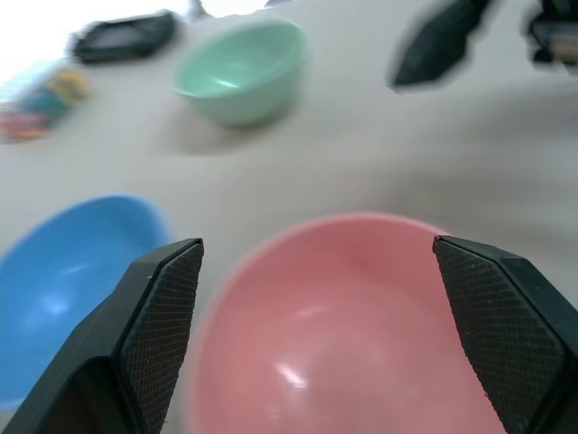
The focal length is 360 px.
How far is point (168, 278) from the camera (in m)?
0.075
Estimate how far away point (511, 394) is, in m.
0.068
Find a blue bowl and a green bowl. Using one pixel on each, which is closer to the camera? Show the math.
Blue bowl: at (67, 266), depth ≈ 27.0 cm
Green bowl: at (239, 62), depth ≈ 40.4 cm
Compare the depths: 27.0 < 40.4
Closer: blue bowl
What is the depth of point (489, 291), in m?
0.075
